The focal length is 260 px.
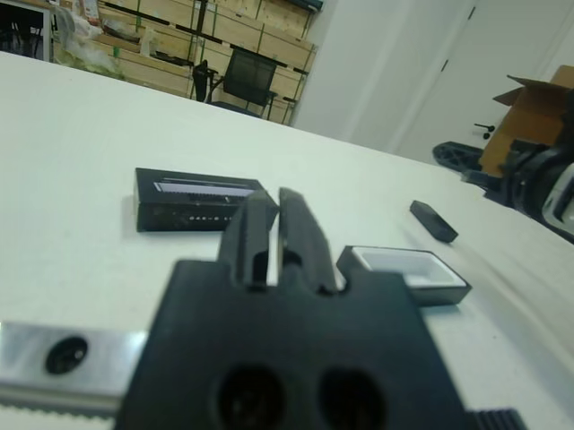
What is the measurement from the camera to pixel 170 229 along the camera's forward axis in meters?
0.187

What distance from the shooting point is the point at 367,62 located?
233.6 centimetres

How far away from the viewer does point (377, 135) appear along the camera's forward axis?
8.770 ft

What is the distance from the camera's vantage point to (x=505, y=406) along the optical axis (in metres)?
0.148

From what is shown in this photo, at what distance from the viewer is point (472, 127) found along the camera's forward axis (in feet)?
6.628

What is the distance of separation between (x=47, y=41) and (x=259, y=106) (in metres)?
1.621

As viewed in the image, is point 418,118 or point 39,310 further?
point 418,118

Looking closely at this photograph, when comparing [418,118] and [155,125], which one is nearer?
[155,125]

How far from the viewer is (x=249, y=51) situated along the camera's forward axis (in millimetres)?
2048

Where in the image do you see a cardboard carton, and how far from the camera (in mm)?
(537, 107), 1524 mm

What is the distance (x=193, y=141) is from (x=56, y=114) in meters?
0.153

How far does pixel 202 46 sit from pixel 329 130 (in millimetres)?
1336

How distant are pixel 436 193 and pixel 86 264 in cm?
61.9

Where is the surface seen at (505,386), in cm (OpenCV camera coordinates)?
(14.9, 10.8, 16.2)

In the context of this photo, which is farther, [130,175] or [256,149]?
[256,149]

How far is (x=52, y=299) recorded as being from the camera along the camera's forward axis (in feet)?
0.397

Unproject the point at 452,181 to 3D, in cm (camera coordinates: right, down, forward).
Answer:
(52.5, -10.2, 76.5)

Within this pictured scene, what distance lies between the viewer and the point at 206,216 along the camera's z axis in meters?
0.196
